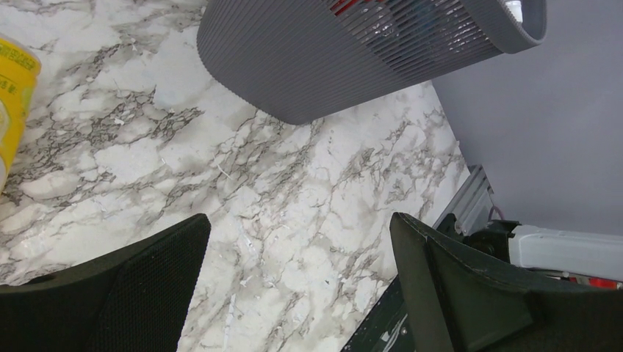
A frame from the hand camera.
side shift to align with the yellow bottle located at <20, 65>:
left: 210 mm
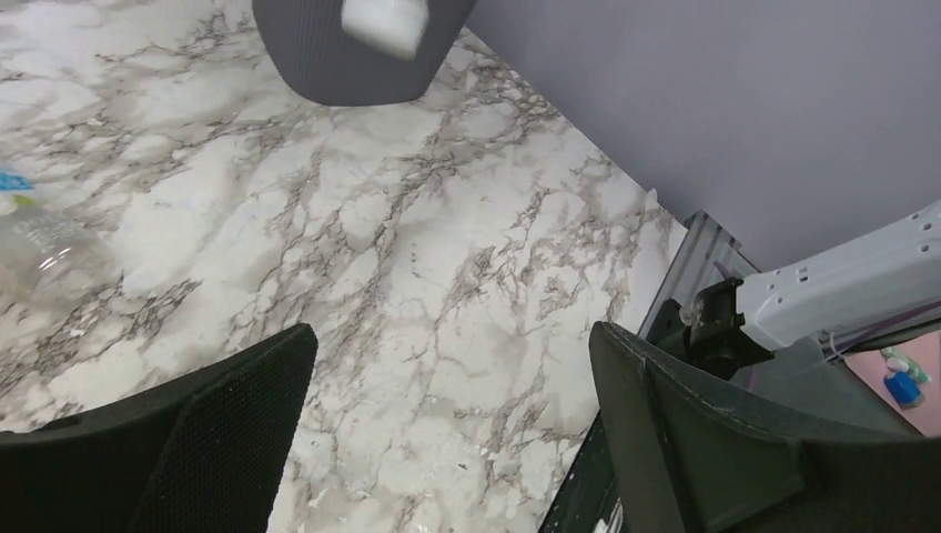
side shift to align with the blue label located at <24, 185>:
left: 319 mm
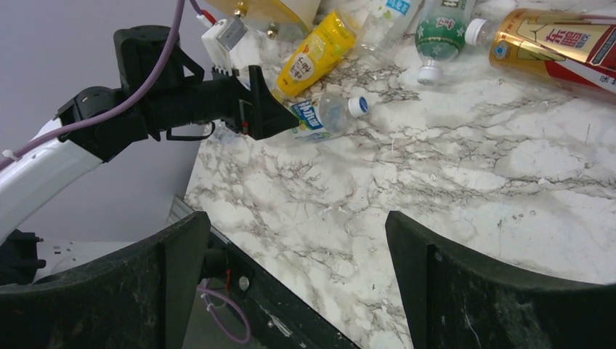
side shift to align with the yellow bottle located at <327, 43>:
right: 40 mm
